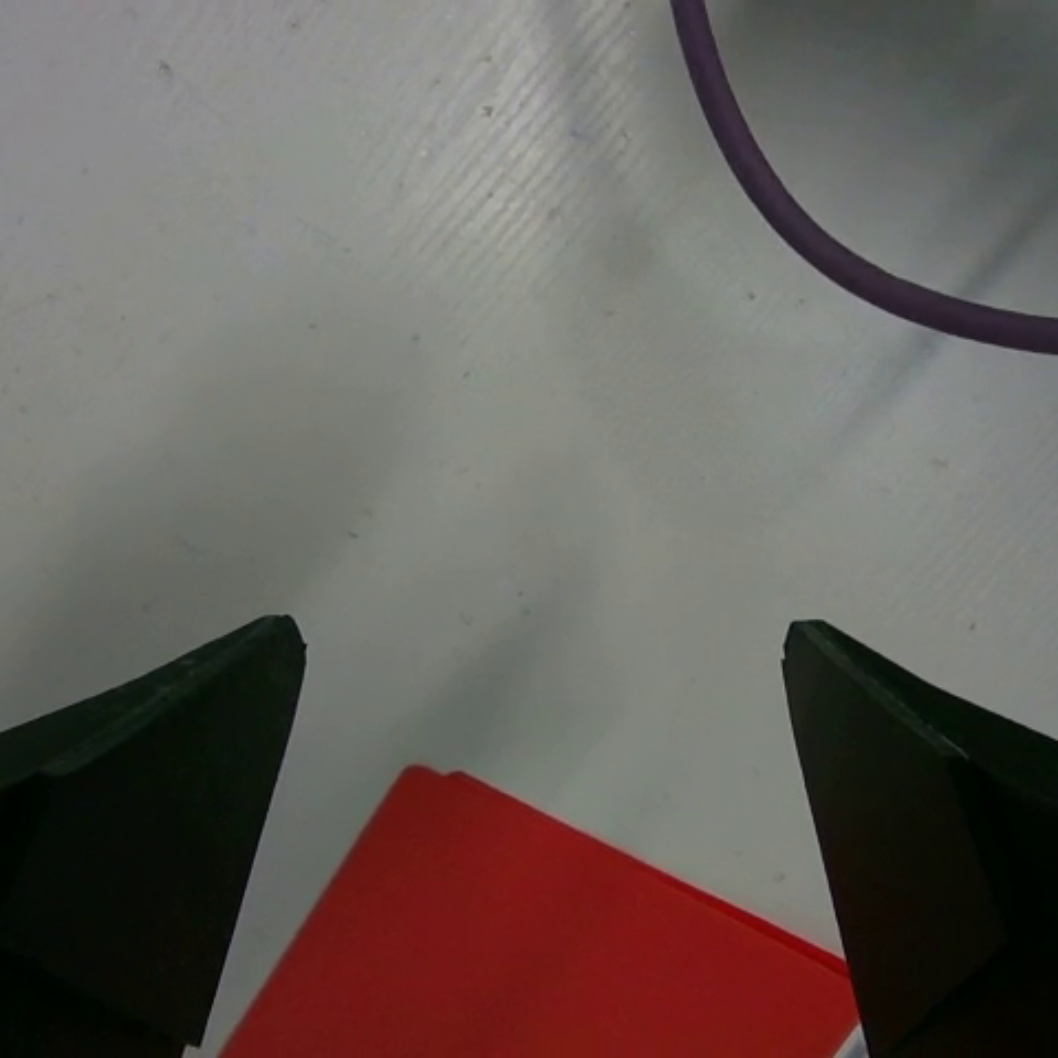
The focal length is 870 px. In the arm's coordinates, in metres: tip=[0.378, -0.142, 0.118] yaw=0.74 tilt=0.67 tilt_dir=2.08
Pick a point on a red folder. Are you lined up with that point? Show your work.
Red folder: at (477, 931)
Going straight down, the gripper lands at: (490, 507)
Error right in the picture ≈ -0.010 m
Error up in the picture ≈ -0.149 m
Picture right, in the arm's axes = (cos(yaw), sin(yaw)) = (cos(0.74), sin(0.74)) = (0.738, 0.674)
Picture up, in the arm's axes = (-sin(yaw), cos(yaw)) = (-0.674, 0.738)
Move = error right × picture right + error up × picture up = -0.010 × (0.738, 0.674) + (-0.149) × (-0.674, 0.738) = (0.093, -0.117) m
Goal = tip + move = (0.378, -0.142) + (0.093, -0.117) = (0.471, -0.259) m
Distance to move = √(0.093² + (-0.117)²) = 0.149 m
Lined up (within 0.02 m)? 0.149 ≥ 0.02, so no
